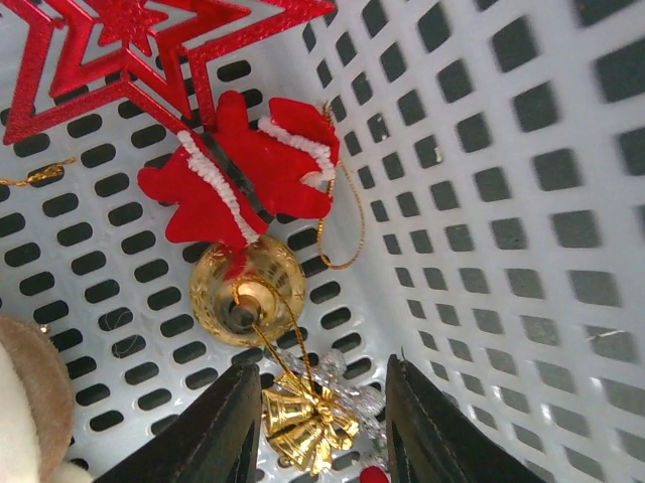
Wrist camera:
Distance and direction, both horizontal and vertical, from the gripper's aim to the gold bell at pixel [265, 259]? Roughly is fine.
2 centimetres to the left; 2 centimetres up

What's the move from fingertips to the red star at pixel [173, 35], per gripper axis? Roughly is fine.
4 centimetres to the left; 8 centimetres up; 3 centimetres forward

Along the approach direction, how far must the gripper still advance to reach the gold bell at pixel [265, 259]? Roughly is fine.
about 3 centimetres

